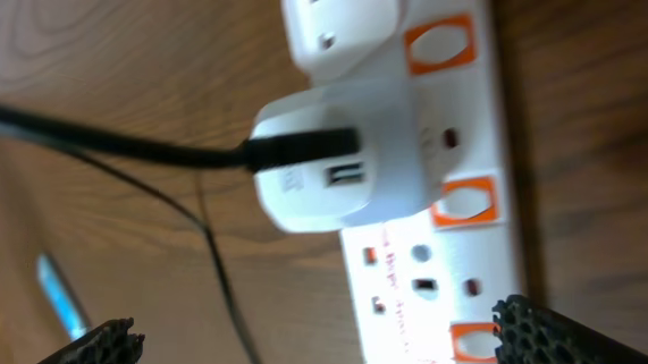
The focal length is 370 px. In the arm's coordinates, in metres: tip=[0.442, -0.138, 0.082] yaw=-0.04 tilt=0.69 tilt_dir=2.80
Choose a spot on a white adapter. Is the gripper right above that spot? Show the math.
White adapter: at (373, 186)
Where the gripper would land: (403, 262)
Error right in the image ~ 0.004 m
Error up in the image ~ 0.036 m
Image right, in the arm's axes = (cos(yaw), sin(yaw)) = (cos(-0.04), sin(-0.04)) = (0.999, -0.040)
Image up, in the arm's axes = (-sin(yaw), cos(yaw)) = (0.040, 0.999)
Move = error right * image right + error up * image up = 0.004 * (0.999, -0.040) + 0.036 * (0.040, 0.999) = (0.005, 0.036) m
Goal = tip + move = (0.442, -0.138) + (0.005, 0.036) = (0.447, -0.102) m
Length of the move = sqrt(0.005**2 + 0.036**2) = 0.036 m
Lined up (within 0.02 m)? 0.036 >= 0.02, so no
